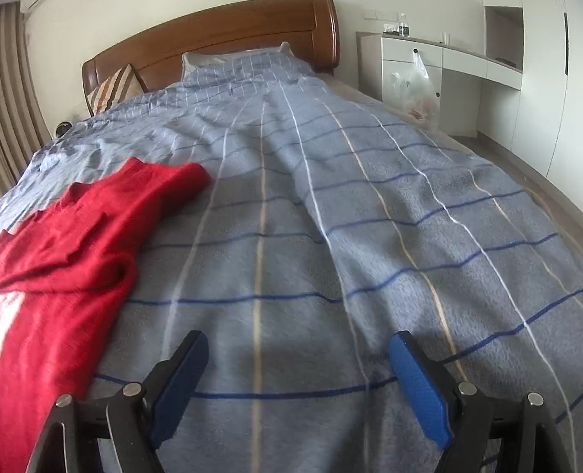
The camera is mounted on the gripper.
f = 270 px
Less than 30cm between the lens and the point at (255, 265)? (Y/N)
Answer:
Y
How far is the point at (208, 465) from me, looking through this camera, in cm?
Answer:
Close to 7cm.
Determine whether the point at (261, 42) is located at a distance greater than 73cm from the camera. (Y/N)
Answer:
Y
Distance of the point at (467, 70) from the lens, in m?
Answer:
The point at (467, 70) sits about 1.15m away.
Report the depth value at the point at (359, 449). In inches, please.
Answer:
3in from the camera.
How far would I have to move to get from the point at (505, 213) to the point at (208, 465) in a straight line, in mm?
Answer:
Best guess: 234mm.
